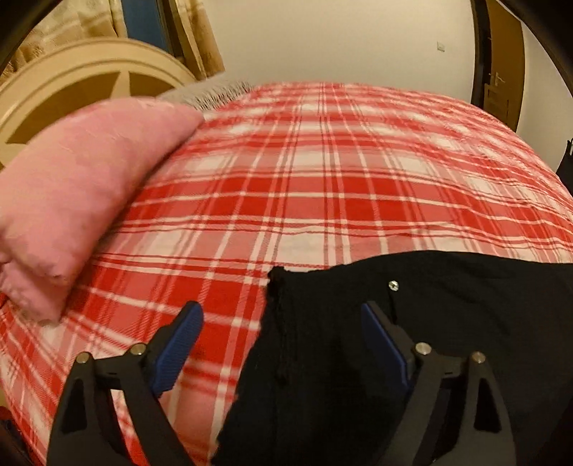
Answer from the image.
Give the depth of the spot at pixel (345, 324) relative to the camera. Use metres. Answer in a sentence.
Measured from the camera, the spot at pixel (345, 324) is 0.147 m away.
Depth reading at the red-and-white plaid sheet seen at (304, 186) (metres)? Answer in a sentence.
The camera is separated from the red-and-white plaid sheet seen at (304, 186) by 0.271 m.
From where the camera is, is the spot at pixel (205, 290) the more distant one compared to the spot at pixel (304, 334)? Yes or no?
Yes.
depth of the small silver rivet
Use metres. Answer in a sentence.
Relative to the camera, the small silver rivet sits at a depth of 0.160 m.
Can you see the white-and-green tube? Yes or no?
No.
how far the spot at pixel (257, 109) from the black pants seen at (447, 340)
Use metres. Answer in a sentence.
The direct distance between the spot at pixel (257, 109) and the black pants seen at (447, 340) works out to 0.670 m.
